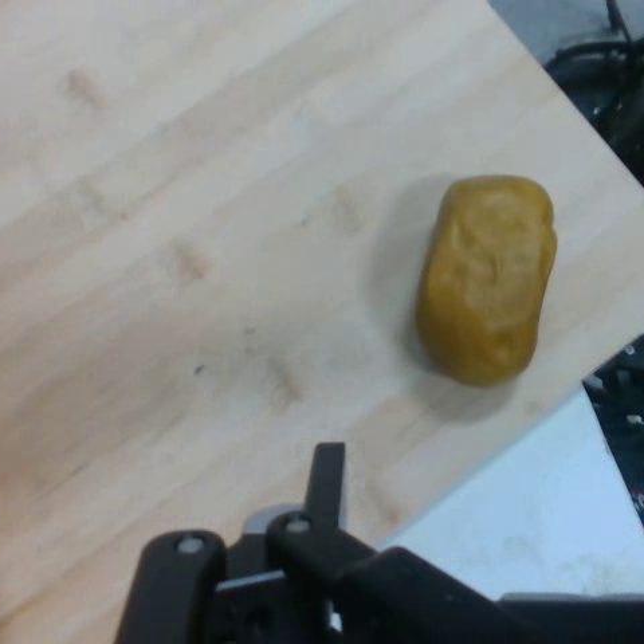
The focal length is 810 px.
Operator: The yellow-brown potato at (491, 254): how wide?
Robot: roughly 49mm
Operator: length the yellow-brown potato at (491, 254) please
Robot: roughly 89mm
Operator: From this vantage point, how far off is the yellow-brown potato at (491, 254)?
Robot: roughly 329mm
